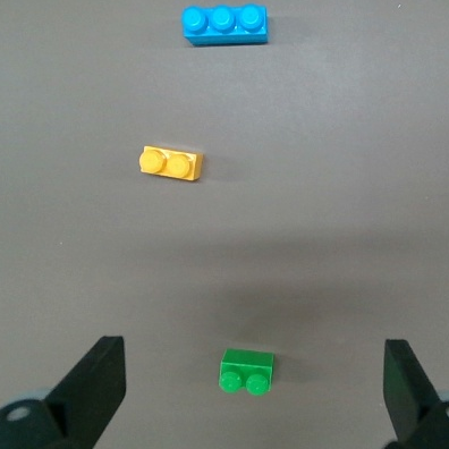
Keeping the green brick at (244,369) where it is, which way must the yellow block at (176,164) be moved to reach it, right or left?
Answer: Right.
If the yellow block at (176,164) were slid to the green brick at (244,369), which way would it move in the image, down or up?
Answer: Down.
